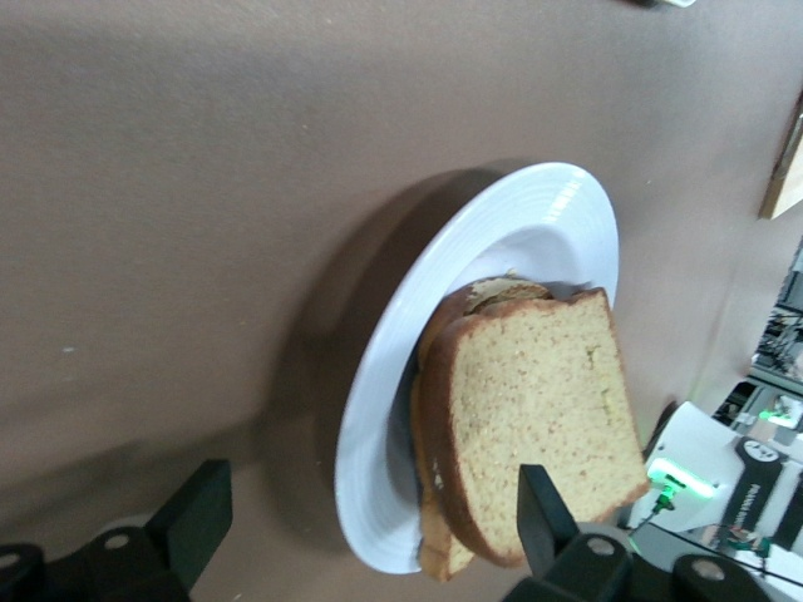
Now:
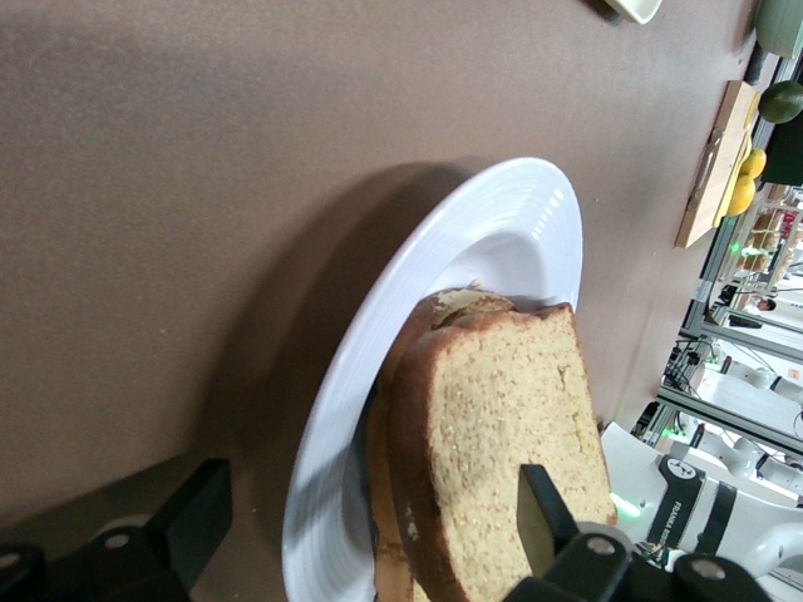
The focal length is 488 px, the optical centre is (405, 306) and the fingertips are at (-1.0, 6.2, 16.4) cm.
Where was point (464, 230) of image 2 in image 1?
[489, 228]
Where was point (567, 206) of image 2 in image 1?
[597, 200]
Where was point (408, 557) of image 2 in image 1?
[438, 504]
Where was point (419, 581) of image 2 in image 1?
[447, 523]
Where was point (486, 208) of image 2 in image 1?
[510, 208]
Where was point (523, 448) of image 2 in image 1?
[544, 419]
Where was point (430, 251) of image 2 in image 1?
[455, 249]
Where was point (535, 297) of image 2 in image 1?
[571, 283]
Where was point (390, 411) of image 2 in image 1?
[422, 384]
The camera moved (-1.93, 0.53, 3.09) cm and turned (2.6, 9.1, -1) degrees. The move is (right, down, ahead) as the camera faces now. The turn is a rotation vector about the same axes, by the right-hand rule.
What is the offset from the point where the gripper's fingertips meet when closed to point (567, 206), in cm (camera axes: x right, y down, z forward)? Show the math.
In image 1: (597, 200)
Lens distortion: small
With the camera's turn undone = (597, 200) rotated by (-2.6, -9.1, 1) degrees = (512, 230)
Parallax in x = 512 - 567 = -55 px
Pixels from centre = 512 - 405 = 107 px
Depth = (focal length × move right - pixels from centre × move ahead) / parallax = (488 × (-1.93) - 107 × 3.09) / (-55) = (-941.84 - 330.63) / (-55) = -1272.47 / (-55) = 23.1 cm
Right of the camera = (x - centre x) × depth / focal length = (567 - 405) × 23.1 / 488 = 7.7 cm
Down from the camera = (y - centre y) × depth / focal length = (206 - 306) × 23.1 / 488 = -4.7 cm
Offset = (right, down, depth) - fingertips = (7.7, -4.7, 23.1) - (-1.0, 6.2, 16.4) = (8.7, -10.9, 6.7) cm
Between the fingers? no
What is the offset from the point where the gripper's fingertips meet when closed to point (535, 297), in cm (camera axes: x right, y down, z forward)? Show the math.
In image 1: (571, 283)
Lens distortion: small
With the camera's turn undone = (571, 283) rotated by (-2.6, -9.1, 1) degrees = (488, 308)
Parallax in x = 488 - 535 = -47 px
Pixels from centre = 488 - 405 = 83 px
Depth = (focal length × move right - pixels from centre × move ahead) / parallax = (488 × (-1.93) - 83 × 3.09) / (-47) = (-941.84 - 256.47) / (-47) = -1198.31 / (-47) = 25.5 cm
Right of the camera = (x - centre x) × depth / focal length = (535 - 405) × 25.5 / 488 = 6.8 cm
Down from the camera = (y - centre y) × depth / focal length = (297 - 306) × 25.5 / 488 = -0.5 cm
Offset = (right, down, depth) - fingertips = (6.8, -0.5, 25.5) - (-1.0, 6.2, 16.4) = (7.8, -6.7, 9.1) cm
Between the fingers? no
